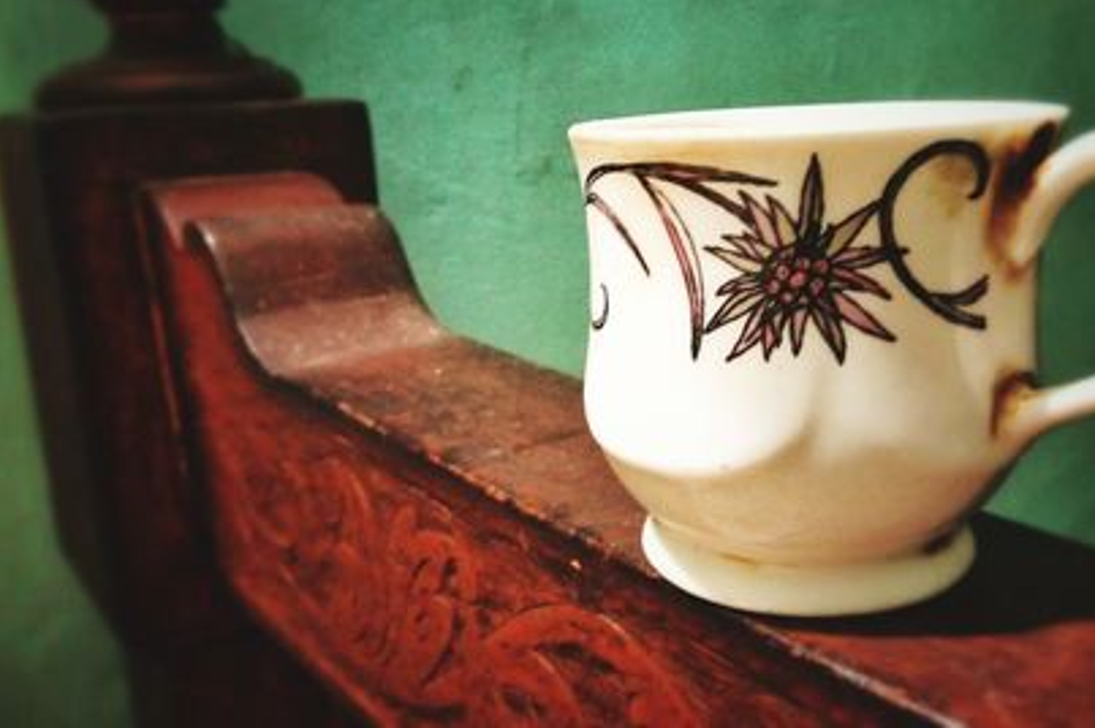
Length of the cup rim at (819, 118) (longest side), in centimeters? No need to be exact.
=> Around 9 cm.
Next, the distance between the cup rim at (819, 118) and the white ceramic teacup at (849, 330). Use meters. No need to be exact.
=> Around 0.07 m.
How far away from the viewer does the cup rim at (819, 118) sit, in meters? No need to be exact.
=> Around 0.29 m.
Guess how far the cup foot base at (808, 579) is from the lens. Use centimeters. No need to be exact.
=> Around 25 cm.
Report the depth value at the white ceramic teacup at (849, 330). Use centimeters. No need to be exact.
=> Around 24 cm.
